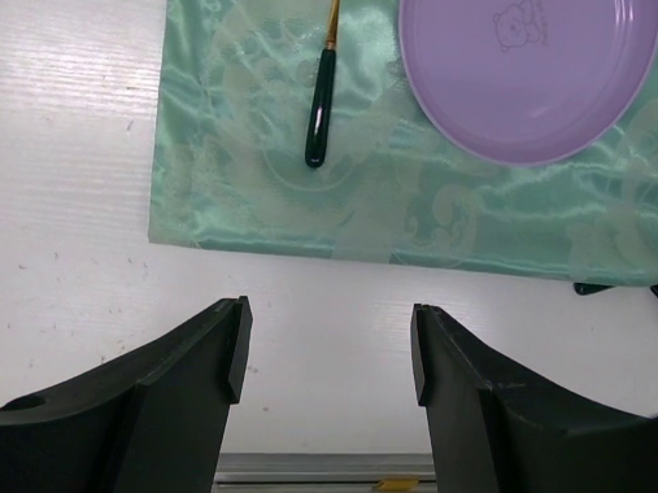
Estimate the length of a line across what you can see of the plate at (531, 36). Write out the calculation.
Real size ≈ 19.3 cm
Edge pixels: (402, 53), (654, 53)
Size in the image = 654 − 402 = 252 px
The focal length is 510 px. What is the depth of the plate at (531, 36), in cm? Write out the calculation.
Distance = focal length × real size / size in the image = 510 × 19.3 / 252 = 39.1 cm
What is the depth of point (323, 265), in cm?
40.8
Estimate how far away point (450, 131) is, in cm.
38.6
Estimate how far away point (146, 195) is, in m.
0.369
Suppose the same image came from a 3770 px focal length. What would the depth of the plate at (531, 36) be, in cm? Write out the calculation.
Distance = focal length × real size / size in the image = 3770 × 19.3 / 252 = 288.7 cm
